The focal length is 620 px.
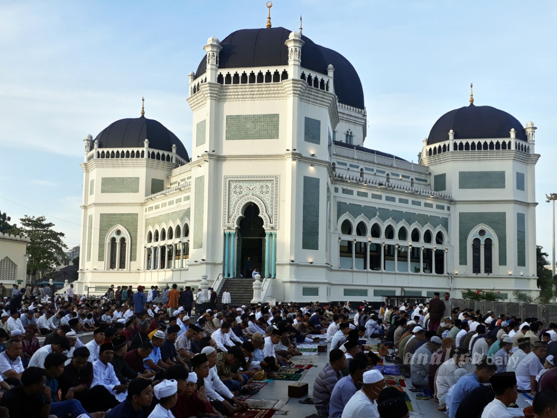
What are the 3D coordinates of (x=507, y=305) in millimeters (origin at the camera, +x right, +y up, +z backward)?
(8129, -3424, -21824)

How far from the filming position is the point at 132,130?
40621mm

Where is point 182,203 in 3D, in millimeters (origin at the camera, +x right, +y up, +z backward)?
(-5446, 312, -35038)

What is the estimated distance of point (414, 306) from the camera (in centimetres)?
2684

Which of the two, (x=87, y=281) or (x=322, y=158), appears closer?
(x=322, y=158)

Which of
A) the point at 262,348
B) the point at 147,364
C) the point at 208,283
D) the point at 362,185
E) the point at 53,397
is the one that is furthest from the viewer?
the point at 362,185

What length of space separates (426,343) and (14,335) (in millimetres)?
6703

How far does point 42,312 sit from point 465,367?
1271cm

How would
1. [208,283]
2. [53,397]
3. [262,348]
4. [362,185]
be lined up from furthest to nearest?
1. [362,185]
2. [208,283]
3. [262,348]
4. [53,397]

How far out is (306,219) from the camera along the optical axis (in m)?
28.8

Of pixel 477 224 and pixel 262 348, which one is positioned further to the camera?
pixel 477 224

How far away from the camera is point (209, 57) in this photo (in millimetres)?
29183

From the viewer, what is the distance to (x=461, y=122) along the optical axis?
39.2 m

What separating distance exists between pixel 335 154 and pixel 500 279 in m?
12.6

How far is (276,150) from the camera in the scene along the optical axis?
2883 cm

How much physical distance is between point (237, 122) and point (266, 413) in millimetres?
21557

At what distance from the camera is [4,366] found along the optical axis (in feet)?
27.0

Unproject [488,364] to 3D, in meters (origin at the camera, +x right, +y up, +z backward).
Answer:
(2.47, -1.83, -7.22)

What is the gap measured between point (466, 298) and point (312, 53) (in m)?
15.0

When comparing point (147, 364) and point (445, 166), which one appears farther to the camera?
point (445, 166)

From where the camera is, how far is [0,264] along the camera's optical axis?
37.9 meters

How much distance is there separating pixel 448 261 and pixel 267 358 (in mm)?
27486

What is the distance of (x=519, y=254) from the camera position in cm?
3760
